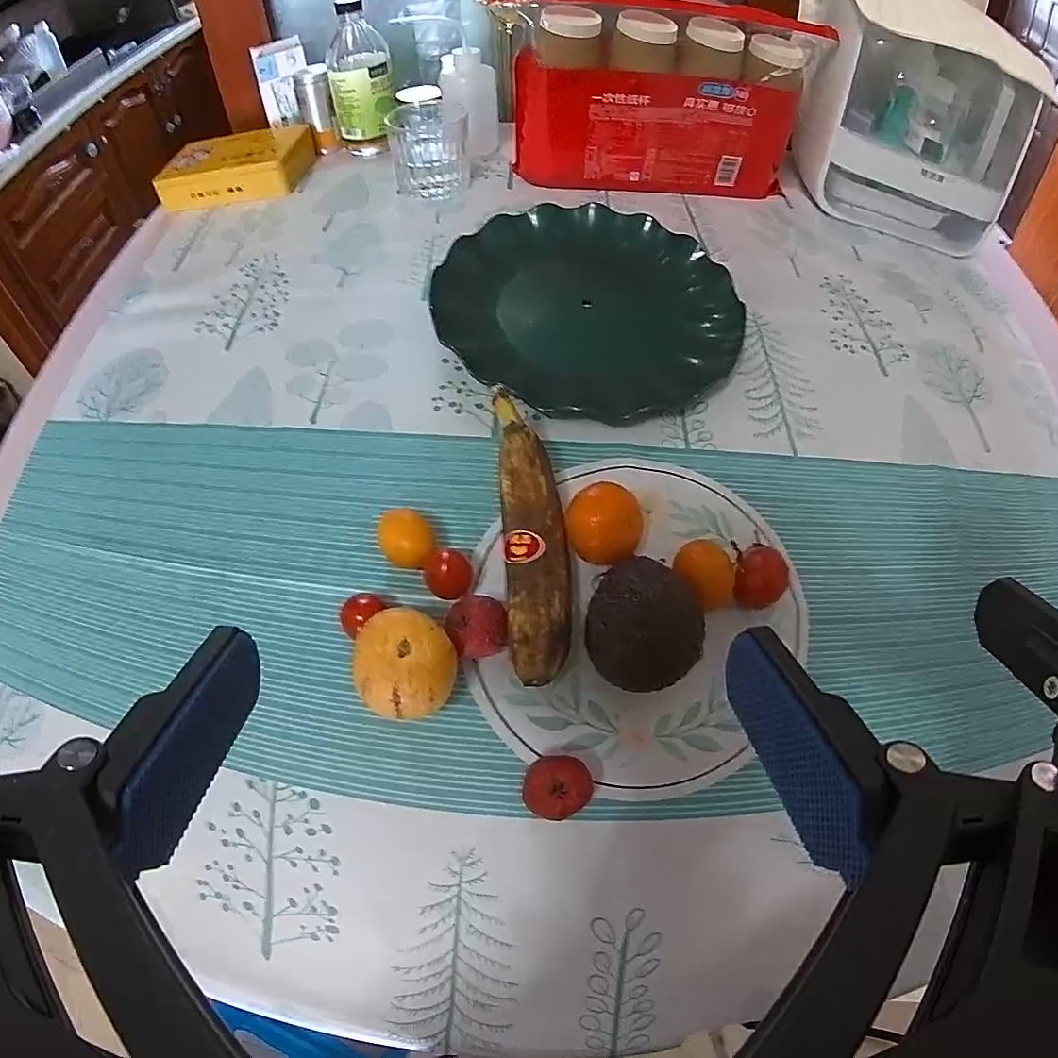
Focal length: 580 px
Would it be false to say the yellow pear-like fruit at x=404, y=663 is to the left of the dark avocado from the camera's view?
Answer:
no
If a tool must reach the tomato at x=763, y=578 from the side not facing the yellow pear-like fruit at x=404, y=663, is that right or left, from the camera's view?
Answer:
right
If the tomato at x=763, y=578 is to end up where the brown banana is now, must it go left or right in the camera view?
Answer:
left
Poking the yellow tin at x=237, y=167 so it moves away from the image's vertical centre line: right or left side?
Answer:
right
